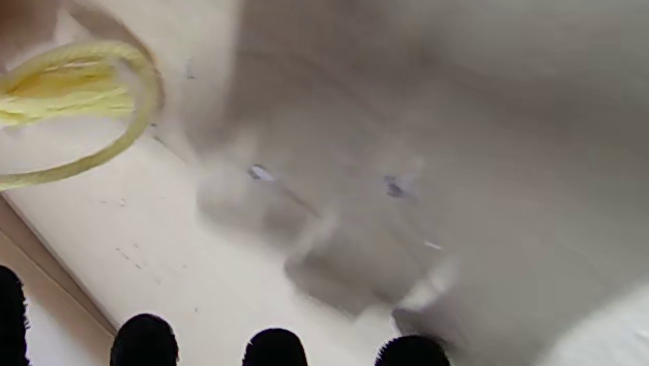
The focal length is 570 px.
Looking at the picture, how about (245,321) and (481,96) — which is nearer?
(481,96)

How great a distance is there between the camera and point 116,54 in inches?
6.75

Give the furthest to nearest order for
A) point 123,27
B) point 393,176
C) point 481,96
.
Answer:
1. point 123,27
2. point 393,176
3. point 481,96

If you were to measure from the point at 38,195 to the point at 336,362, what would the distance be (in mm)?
253

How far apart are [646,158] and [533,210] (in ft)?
0.072

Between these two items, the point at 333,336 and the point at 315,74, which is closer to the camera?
the point at 315,74

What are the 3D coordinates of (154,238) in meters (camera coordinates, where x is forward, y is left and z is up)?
(0.260, 0.080, -0.027)

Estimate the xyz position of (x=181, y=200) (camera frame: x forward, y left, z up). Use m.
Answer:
(0.215, 0.055, -0.007)

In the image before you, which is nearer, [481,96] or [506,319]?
[481,96]

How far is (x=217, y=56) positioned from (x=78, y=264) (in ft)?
0.986

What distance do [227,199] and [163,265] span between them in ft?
0.342

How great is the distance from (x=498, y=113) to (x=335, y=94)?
3.5cm

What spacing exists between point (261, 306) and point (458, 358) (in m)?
0.086

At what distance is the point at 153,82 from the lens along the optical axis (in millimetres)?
173

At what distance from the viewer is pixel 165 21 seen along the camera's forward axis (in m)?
0.152

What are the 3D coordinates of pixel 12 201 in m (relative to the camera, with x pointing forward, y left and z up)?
(0.411, 0.248, -0.016)

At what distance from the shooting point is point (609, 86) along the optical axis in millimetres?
93

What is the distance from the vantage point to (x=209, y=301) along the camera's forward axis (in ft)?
0.843

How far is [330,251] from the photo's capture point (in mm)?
166

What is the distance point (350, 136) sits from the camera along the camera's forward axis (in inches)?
5.23

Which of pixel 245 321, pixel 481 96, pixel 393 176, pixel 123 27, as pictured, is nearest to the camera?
pixel 481 96

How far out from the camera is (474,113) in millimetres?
109

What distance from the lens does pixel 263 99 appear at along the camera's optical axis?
0.145 metres
